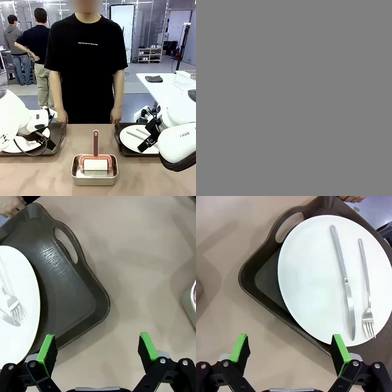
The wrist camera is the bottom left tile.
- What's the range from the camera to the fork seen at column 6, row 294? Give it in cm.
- Around 26 cm.
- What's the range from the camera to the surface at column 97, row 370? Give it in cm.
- Around 23 cm.
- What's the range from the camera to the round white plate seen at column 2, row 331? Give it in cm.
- Around 25 cm.
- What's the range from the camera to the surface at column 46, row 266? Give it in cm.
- Around 26 cm.
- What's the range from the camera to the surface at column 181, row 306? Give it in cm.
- Around 23 cm.
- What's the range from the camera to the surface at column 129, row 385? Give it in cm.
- Around 22 cm.
